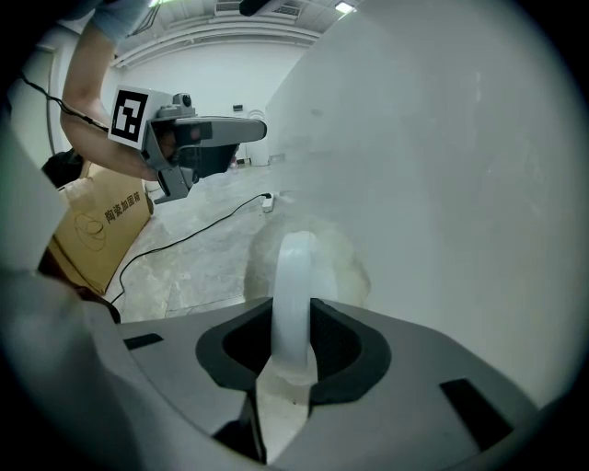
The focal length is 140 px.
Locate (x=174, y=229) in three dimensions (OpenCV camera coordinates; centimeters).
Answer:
(-67.9, -0.8, 63.5)

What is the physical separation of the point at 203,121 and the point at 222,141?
32mm

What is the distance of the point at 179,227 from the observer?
65.1 cm

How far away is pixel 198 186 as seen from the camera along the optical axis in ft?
4.619

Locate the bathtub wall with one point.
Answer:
[441, 175]

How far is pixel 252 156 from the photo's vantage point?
212.9cm

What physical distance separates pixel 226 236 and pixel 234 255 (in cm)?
13.7

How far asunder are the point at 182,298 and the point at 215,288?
11.2 centimetres

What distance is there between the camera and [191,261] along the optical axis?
450 millimetres

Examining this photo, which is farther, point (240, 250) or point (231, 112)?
point (231, 112)

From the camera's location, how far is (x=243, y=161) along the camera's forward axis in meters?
2.619

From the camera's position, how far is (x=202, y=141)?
127 mm

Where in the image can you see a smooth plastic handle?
(294, 293)

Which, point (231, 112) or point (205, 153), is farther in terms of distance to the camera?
point (231, 112)

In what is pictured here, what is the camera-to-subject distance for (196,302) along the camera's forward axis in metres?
0.326

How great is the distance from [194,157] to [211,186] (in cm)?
146.9

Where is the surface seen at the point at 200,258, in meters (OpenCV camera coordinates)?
(-0.363, 0.107, 0.464)

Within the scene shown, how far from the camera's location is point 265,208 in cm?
76.8

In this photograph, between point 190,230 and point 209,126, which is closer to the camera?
point 209,126
